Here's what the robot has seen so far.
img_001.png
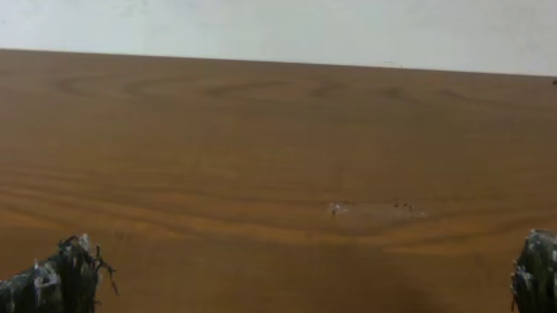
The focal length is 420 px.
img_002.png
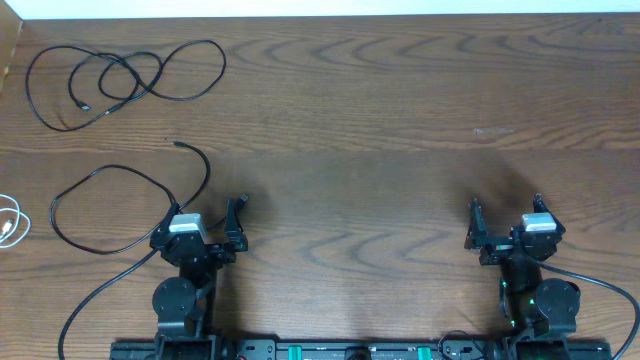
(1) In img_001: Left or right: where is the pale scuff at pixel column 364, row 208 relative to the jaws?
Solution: right
